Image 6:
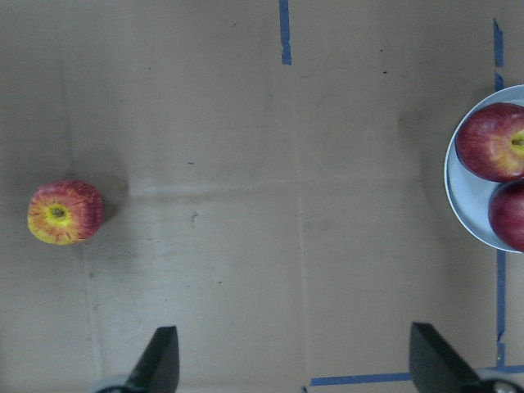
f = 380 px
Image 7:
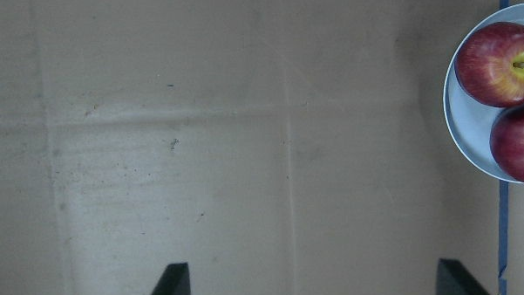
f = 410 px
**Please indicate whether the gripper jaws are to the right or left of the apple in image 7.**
left

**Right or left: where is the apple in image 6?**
left

